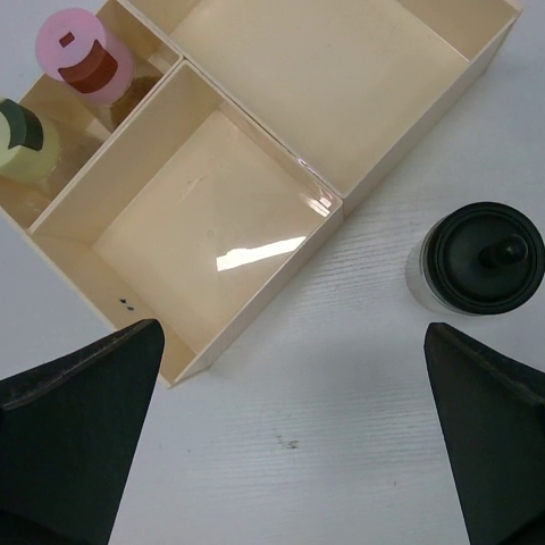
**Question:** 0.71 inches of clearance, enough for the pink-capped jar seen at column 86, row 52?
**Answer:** no

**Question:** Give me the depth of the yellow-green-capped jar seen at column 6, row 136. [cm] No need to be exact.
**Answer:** Its depth is about 27 centimetres.

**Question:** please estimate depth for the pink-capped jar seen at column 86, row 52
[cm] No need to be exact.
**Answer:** About 27 centimetres.

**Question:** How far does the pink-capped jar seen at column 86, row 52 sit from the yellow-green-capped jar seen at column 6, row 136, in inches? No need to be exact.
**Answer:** Close to 3 inches.

